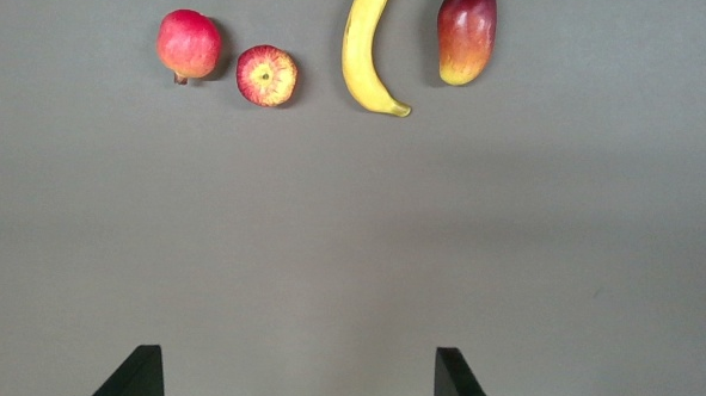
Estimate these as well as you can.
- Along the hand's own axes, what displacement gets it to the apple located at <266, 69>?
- Left 6.1 centimeters, then up 17.8 centimeters, then forward 39.6 centimeters.
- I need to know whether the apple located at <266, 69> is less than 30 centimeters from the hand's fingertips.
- No.
